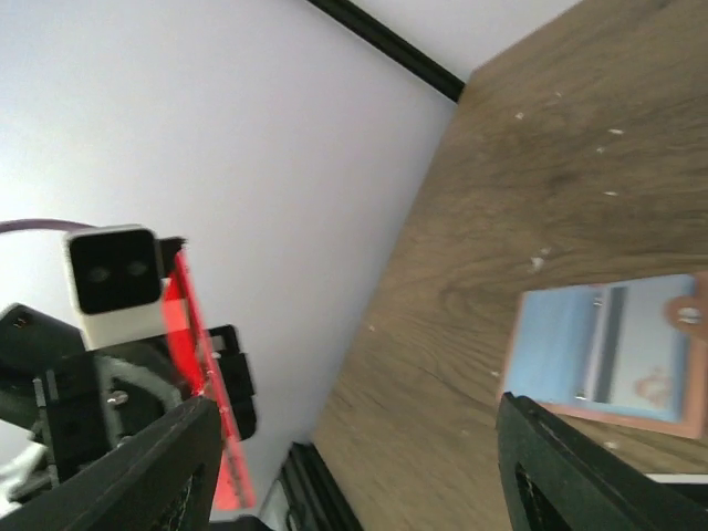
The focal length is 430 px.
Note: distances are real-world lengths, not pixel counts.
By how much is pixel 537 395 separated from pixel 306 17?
27.37 inches

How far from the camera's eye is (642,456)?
259 millimetres

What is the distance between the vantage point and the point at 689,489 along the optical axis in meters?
0.231

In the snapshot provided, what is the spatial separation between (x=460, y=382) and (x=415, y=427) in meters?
0.080

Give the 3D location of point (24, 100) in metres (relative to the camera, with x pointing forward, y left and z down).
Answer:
(0.606, 0.464, -0.235)

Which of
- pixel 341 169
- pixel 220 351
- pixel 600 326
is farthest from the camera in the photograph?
pixel 341 169

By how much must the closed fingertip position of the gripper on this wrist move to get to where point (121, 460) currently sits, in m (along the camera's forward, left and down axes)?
(-0.031, 0.036, -0.005)

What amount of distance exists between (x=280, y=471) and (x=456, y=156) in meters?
0.612

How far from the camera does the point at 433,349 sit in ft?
1.657

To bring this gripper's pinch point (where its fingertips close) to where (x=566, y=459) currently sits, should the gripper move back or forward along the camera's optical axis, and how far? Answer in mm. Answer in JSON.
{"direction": "back", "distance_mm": 30}

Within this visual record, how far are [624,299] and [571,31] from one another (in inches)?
15.82

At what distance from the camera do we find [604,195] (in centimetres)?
37.6

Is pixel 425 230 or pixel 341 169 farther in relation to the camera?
pixel 341 169

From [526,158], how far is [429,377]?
28.0cm

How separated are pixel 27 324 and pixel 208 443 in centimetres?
25.0

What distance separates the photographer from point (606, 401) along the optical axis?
29.2 cm

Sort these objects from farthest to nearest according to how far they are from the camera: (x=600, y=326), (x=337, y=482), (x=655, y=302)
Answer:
(x=337, y=482)
(x=600, y=326)
(x=655, y=302)

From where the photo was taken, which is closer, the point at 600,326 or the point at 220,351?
the point at 220,351

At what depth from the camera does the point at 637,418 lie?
0.270m

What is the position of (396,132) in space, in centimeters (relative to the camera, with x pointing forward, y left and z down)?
(79.8, -8.3, -24.7)

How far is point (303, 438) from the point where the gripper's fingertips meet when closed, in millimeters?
733

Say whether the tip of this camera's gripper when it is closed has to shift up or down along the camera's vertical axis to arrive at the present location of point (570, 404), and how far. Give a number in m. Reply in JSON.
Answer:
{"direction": "down", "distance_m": 0.068}

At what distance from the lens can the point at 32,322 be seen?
0.271m

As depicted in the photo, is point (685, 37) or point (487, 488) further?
point (685, 37)

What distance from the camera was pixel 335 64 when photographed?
75.5cm

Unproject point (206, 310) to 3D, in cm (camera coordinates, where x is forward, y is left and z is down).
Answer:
(70.7, 23.9, 7.4)

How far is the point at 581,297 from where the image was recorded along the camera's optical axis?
350 millimetres
